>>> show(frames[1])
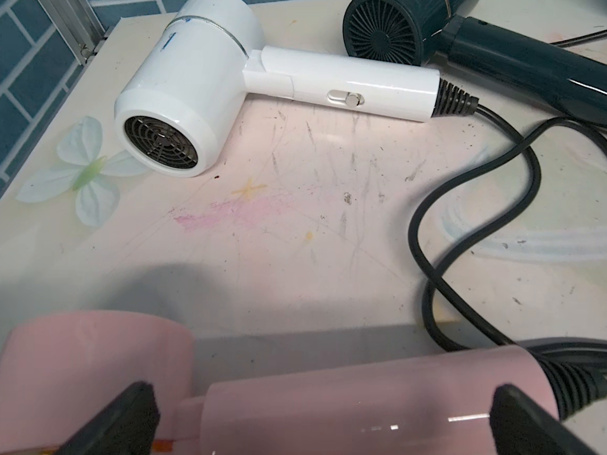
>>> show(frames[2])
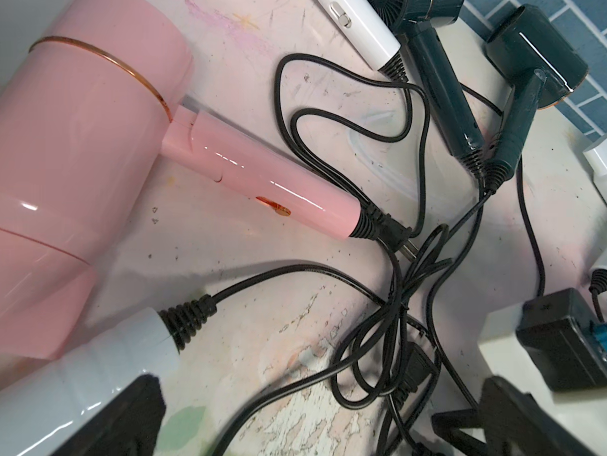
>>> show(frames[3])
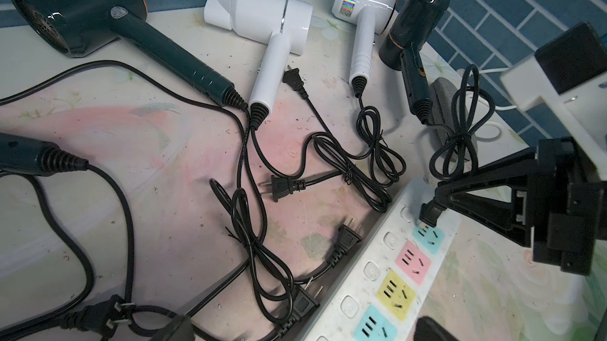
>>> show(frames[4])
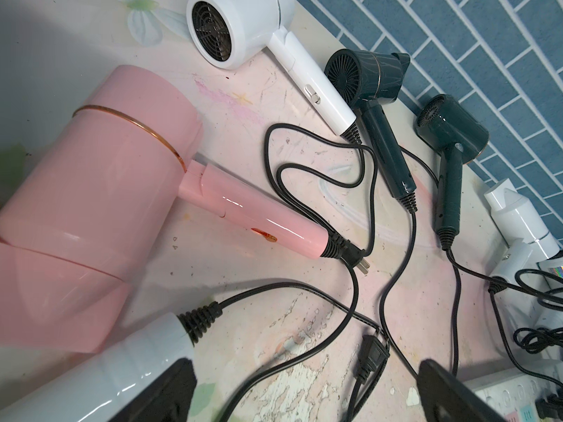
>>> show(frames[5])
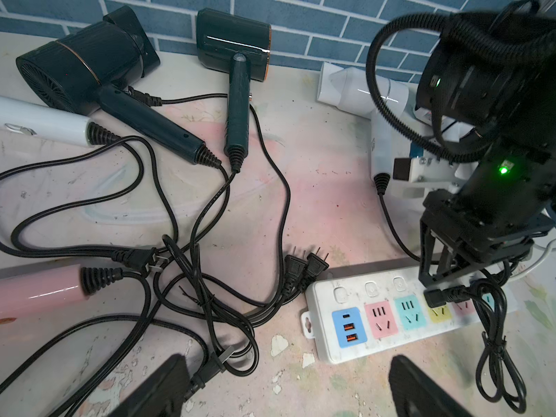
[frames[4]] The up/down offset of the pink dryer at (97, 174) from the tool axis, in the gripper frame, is 2.1 inches up.
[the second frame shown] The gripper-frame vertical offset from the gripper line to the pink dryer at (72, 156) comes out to 1.4 inches up.
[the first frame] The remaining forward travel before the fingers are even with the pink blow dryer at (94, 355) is 0.7 inches.
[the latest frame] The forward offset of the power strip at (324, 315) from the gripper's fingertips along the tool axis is 4.6 inches.
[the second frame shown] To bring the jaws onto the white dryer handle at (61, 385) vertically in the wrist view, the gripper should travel 1.6 inches down.
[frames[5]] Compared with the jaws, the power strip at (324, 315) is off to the right.
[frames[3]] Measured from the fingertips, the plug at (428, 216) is 8.1 inches away.
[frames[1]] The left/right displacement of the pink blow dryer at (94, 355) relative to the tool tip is 3.0 inches left.
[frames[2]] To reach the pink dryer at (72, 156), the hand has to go left.
